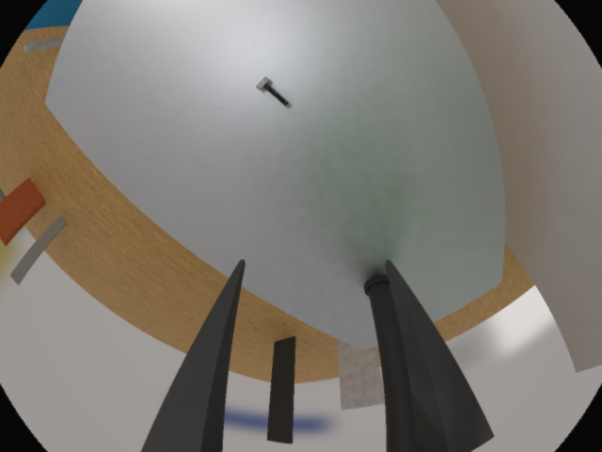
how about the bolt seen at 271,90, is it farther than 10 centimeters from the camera Yes.
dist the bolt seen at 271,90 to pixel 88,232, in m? 2.430 meters.
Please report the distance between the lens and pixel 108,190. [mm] 1124 millimeters.
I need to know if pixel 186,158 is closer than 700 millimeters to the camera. Yes.
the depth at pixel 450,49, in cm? 21.4 centimeters.
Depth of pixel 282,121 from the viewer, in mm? 325 millimeters.
